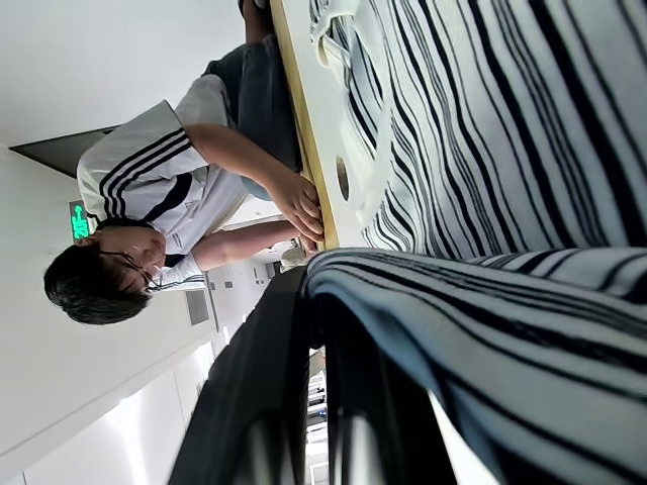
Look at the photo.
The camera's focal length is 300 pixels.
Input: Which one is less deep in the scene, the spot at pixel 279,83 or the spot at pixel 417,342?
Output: The spot at pixel 417,342
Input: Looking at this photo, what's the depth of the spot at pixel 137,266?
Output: 0.740 meters
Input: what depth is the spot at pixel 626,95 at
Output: 0.062 meters
